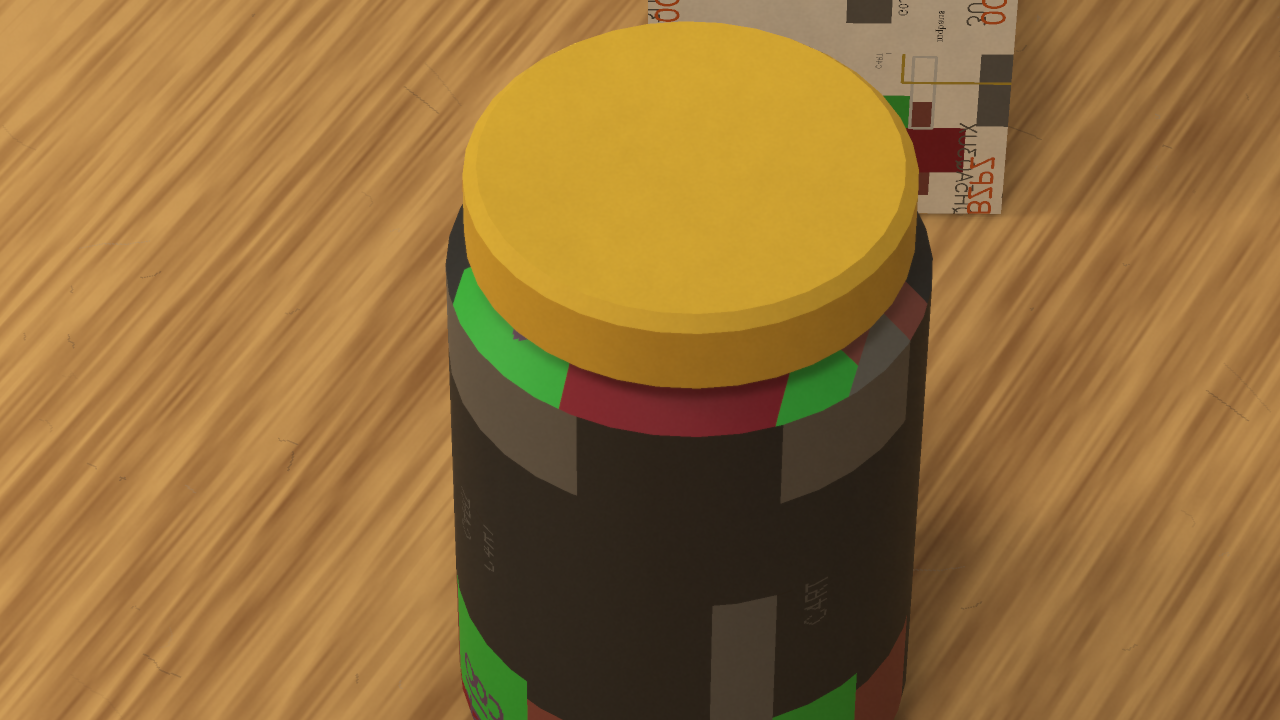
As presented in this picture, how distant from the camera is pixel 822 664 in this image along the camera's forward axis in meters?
0.723

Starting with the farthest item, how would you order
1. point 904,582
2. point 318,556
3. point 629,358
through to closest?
point 318,556 > point 904,582 > point 629,358

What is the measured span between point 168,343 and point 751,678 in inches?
6.12

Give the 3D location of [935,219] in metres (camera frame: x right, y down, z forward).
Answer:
(0.053, -0.025, 0.848)

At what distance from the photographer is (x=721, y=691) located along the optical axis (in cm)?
71.8

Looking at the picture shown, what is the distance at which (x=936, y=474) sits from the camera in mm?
804

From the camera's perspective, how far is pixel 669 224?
68.0 cm

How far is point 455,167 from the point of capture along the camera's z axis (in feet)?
2.814

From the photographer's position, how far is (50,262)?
0.840 metres

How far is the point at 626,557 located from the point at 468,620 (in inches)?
2.04

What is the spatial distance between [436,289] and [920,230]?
15.1 cm

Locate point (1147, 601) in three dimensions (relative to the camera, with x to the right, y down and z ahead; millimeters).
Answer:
(84, 40, 783)

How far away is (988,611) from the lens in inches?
30.78

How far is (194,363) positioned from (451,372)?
122mm

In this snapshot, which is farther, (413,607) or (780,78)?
(413,607)

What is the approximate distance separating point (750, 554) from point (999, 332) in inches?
5.63

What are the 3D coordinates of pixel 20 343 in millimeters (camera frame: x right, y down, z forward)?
(-108, -3, 825)

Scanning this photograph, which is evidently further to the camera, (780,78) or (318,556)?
(318,556)

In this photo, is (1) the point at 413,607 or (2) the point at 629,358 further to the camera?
(1) the point at 413,607

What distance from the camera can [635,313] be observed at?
66.8 cm

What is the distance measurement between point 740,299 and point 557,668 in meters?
0.082

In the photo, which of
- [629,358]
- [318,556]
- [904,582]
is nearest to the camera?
[629,358]

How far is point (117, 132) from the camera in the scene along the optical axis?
864mm
